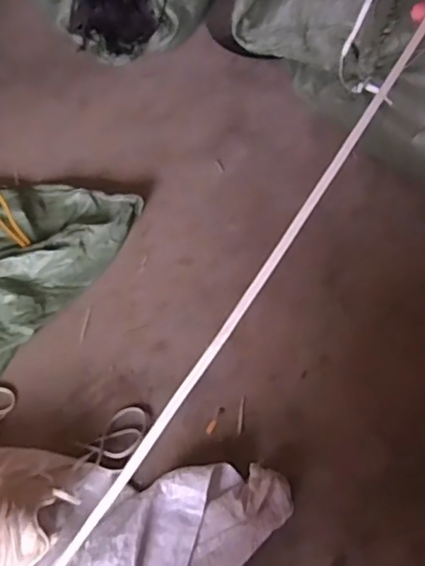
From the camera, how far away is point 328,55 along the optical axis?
111.8 cm

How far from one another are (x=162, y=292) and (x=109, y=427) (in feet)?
1.025

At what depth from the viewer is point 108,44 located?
5.235 feet

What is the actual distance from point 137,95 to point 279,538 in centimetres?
114.8

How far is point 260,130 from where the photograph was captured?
138.9 cm

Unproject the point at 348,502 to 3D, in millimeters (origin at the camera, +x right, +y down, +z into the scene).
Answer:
(229, 367, 917)

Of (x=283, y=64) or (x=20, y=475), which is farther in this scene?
(x=283, y=64)

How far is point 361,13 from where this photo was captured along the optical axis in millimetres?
1019

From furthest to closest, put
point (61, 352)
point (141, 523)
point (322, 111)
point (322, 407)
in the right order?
point (322, 111)
point (61, 352)
point (322, 407)
point (141, 523)

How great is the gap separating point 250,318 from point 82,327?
0.353 meters

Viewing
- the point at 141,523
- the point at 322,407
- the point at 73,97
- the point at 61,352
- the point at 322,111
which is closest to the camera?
the point at 141,523

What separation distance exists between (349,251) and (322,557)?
0.598 meters

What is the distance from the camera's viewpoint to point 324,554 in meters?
0.889

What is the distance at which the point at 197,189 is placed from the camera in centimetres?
133.2

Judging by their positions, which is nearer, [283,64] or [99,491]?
[99,491]

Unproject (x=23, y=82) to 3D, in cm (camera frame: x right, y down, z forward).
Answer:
(-50.5, -54.5, 155.6)

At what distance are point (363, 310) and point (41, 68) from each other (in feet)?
3.672

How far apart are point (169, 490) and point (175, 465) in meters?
0.069

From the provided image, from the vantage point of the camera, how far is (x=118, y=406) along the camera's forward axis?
109.2 centimetres

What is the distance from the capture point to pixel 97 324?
1181 millimetres

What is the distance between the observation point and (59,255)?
1227 millimetres

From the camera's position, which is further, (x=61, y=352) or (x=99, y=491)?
(x=61, y=352)

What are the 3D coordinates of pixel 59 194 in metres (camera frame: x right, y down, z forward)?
(-0.352, -0.207, 1.336)
